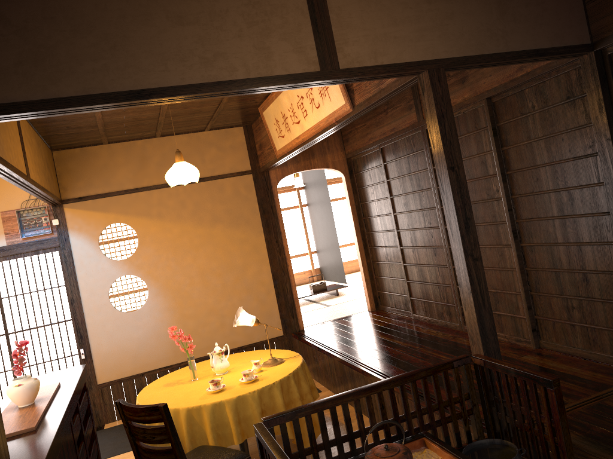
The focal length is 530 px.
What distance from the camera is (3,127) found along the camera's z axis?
3420mm

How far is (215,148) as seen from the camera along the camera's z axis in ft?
20.8

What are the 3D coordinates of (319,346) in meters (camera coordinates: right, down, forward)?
(0.14, 1.39, 5.53)

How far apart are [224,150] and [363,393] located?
4367 millimetres

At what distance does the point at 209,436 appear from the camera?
3.51 meters

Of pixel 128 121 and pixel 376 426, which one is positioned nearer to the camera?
pixel 376 426

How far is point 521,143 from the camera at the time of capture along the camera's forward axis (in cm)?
395

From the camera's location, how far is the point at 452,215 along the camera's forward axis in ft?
9.29

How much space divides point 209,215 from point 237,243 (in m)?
0.47

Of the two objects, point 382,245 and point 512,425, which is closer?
point 512,425

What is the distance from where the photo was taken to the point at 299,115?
15.3ft

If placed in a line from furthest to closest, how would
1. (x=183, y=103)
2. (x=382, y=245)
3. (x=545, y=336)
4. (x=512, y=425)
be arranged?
(x=382, y=245), (x=183, y=103), (x=545, y=336), (x=512, y=425)

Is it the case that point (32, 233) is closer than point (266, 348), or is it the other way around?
point (32, 233)

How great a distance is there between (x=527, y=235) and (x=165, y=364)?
4117 millimetres

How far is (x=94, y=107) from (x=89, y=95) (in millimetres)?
66

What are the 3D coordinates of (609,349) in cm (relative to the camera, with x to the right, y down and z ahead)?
(203, 91, 355)

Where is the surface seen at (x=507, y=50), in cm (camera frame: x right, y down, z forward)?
(113, -92, 298)

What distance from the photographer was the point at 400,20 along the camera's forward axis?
278 cm

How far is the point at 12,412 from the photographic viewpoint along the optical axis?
10.4ft

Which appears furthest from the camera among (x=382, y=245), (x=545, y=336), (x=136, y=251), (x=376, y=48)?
(x=382, y=245)

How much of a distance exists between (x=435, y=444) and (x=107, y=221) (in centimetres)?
467

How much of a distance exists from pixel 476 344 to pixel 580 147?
5.15 feet

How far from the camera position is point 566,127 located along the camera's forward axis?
3559 mm
